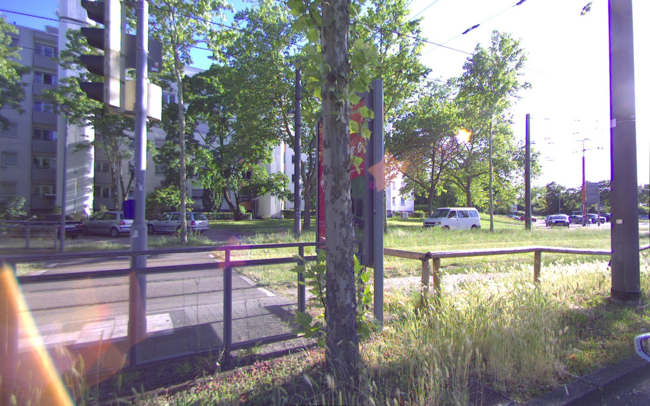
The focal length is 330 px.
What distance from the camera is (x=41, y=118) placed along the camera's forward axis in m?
33.5

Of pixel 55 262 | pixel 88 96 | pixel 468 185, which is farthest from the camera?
pixel 468 185

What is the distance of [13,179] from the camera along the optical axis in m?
32.3

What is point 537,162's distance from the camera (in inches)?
1343

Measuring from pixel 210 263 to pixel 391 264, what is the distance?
187 inches

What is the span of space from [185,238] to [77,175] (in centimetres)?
2609

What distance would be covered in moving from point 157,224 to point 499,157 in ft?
99.1

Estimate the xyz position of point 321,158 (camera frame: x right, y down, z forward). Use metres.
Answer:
(-0.04, -0.32, 2.36)

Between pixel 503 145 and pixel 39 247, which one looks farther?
pixel 503 145

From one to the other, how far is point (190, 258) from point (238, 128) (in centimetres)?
1599

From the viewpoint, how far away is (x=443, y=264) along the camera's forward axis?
8.50 m

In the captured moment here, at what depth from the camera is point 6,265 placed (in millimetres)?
8037

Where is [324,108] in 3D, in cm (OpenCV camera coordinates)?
(-2, -66, 234)

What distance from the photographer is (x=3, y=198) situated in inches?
1256

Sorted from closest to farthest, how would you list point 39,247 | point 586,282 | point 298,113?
1. point 298,113
2. point 586,282
3. point 39,247

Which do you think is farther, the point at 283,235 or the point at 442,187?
the point at 442,187

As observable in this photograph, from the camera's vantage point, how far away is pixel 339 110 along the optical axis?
2.34m

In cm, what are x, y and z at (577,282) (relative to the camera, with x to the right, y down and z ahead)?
(460, 135, 612)

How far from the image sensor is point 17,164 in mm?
32392

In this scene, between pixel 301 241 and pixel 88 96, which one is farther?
pixel 88 96

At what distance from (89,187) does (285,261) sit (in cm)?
3295

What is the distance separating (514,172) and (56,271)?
4250cm

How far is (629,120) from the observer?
4.93 m
